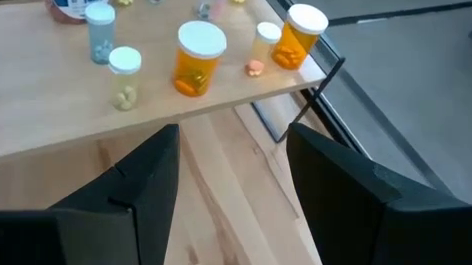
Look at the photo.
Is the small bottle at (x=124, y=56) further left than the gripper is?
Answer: Yep
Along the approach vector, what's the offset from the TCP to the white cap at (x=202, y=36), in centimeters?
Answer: 19.6 cm more.
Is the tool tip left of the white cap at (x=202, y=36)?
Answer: Nope
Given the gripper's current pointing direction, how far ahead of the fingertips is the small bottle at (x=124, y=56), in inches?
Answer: Something like 6.4 in.
